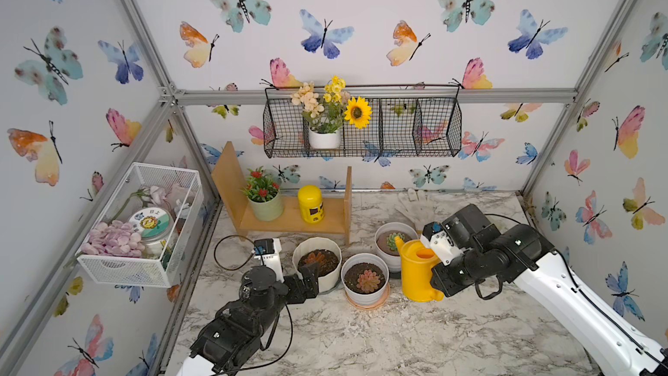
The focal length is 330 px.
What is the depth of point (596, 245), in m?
0.91
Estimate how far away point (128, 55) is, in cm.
81.0
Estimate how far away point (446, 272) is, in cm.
64.1
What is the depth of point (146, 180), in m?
0.79
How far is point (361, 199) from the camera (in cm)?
121.5
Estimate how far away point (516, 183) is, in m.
1.23
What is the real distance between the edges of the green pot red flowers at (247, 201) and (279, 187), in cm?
10.4
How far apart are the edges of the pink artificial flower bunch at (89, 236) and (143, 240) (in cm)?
8.7
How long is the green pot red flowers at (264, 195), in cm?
18.3
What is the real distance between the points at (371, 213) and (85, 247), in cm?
80.6
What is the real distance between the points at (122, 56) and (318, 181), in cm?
67.3
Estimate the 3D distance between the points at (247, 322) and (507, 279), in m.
0.42
